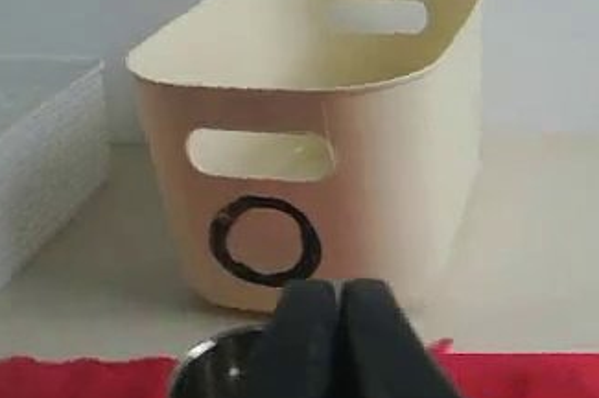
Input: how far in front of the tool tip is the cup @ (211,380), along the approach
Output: 19.3 cm.
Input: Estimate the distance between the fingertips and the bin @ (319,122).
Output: 32.4 cm in a straight line.
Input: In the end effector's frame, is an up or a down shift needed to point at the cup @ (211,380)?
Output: Shift down.
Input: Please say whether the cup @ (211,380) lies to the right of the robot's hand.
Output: No.
